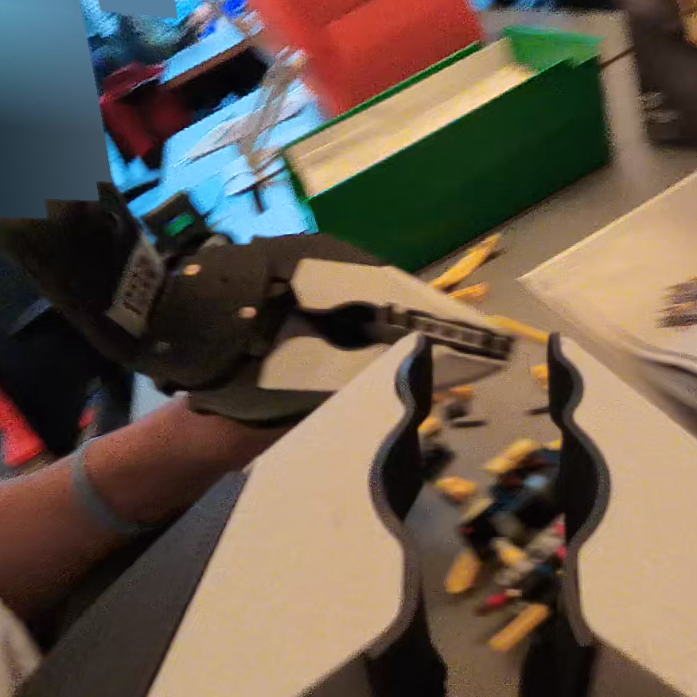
(1) What's the depth of pixel 258,328 in this frame?
Solution: 299mm.
(2) What's the depth of pixel 372,690 in this frame?
Solution: 68mm.
(3) What's the depth of pixel 570,491 in this frame?
Solution: 103mm.
(4) What's the depth of pixel 430,11 in this frame?
Solution: 1035mm.
(5) What's the depth of pixel 38,497 in this frame?
Solution: 420mm.
(6) What's the depth of pixel 197,562 in this frame?
Solution: 84mm.
(7) Can you tell how far pixel 167,662 is from the camera?
Solution: 72mm.
(8) Say how far pixel 38,497 is from pixel 570,491.
Solution: 386mm.
